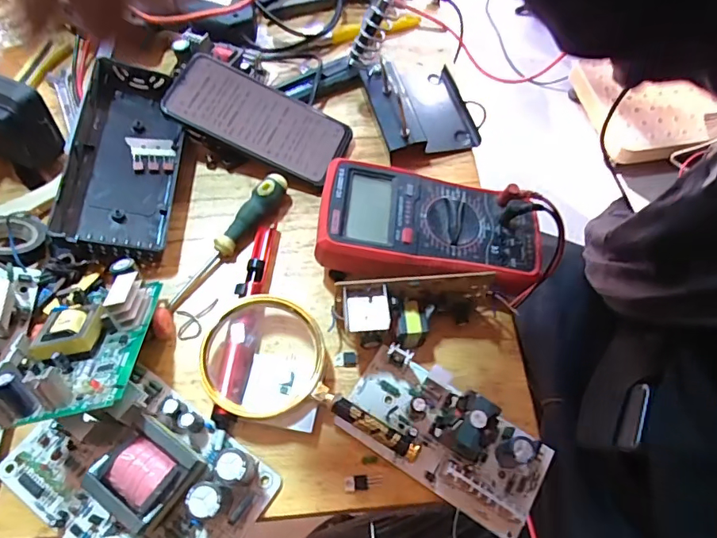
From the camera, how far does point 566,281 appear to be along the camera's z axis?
56.1 cm

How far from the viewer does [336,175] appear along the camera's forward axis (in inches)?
15.03

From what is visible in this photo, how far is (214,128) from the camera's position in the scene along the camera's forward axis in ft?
1.390

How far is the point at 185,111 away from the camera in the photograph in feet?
1.381

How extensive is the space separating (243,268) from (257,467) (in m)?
0.159

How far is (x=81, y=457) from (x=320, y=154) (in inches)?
12.04

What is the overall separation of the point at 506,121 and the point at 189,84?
97.0cm

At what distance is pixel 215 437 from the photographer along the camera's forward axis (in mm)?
339

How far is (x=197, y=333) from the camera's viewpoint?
37.6 cm

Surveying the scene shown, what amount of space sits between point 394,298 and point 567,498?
0.238 meters

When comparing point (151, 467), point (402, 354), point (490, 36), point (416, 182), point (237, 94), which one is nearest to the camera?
point (151, 467)

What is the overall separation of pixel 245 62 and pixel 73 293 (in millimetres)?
268

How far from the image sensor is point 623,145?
3.593 feet

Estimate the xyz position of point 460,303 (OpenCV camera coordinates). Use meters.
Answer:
(0.083, 0.028, 0.383)

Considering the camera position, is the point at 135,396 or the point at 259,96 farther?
the point at 259,96

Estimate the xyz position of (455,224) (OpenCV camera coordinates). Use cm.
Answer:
(7.8, -3.6, 37.9)

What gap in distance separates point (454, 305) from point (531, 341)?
0.200 m

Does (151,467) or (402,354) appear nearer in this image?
(151,467)

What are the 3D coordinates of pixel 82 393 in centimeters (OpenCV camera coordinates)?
(-16.5, 7.4, 28.2)

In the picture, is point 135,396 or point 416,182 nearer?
point 135,396

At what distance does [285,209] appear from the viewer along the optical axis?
43.9 cm

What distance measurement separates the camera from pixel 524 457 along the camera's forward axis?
12.42 inches

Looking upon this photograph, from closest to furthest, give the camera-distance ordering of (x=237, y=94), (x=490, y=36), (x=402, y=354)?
(x=402, y=354) → (x=237, y=94) → (x=490, y=36)
